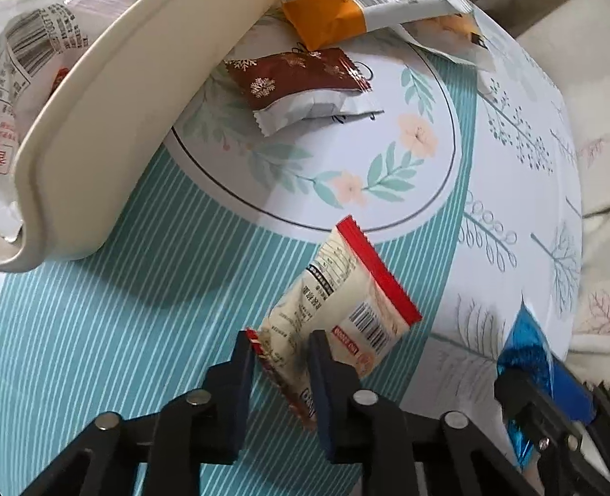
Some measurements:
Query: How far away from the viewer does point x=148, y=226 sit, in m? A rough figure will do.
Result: Approximately 0.13 m
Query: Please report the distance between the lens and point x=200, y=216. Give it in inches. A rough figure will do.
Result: Approximately 5 in
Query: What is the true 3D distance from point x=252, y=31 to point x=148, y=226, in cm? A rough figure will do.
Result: Approximately 14 cm
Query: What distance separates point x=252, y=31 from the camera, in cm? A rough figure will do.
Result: Approximately 15 cm
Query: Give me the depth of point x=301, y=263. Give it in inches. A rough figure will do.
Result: Approximately 6 in
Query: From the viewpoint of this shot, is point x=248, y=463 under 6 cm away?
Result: No
